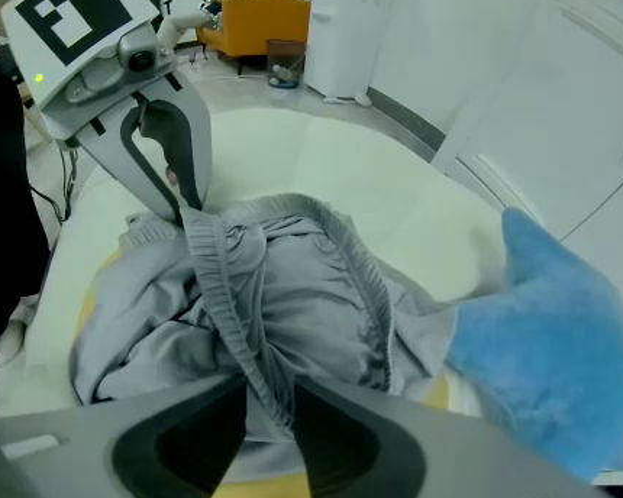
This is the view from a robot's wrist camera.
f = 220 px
the point at (368, 115) compared to the point at (152, 287), nearer - the point at (152, 287)
the point at (358, 362) depth value - 131 millimeters
the point at (296, 96) or the point at (273, 326) nearer camera - the point at (273, 326)
depth at the point at (94, 152) - 96 millimeters
lens-to-point at (299, 355) distance - 126 millimeters
line length the point at (299, 355) to the point at (94, 152) - 188 millimeters
